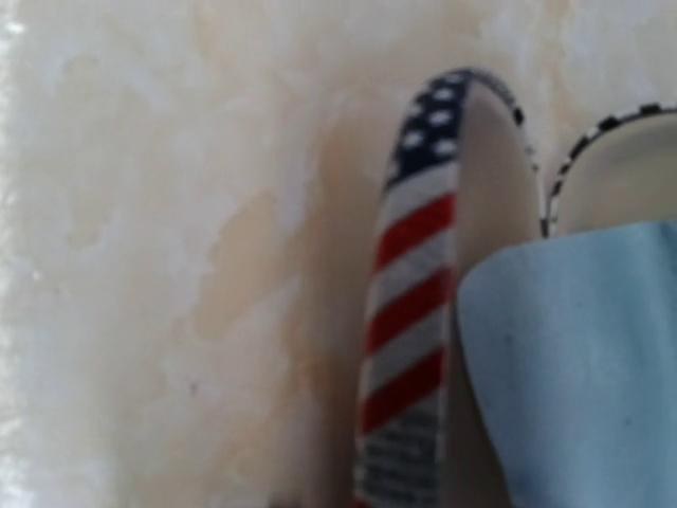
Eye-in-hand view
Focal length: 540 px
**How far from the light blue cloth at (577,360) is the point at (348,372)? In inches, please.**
1.8 inches.

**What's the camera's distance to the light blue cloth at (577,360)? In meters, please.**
0.097 meters.

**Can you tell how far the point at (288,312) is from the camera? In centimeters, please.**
10.3 centimeters.

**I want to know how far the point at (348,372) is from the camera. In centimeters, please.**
10.7 centimeters.

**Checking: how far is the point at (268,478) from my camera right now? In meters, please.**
0.102 meters.

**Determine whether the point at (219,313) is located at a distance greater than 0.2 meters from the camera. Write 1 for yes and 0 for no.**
0

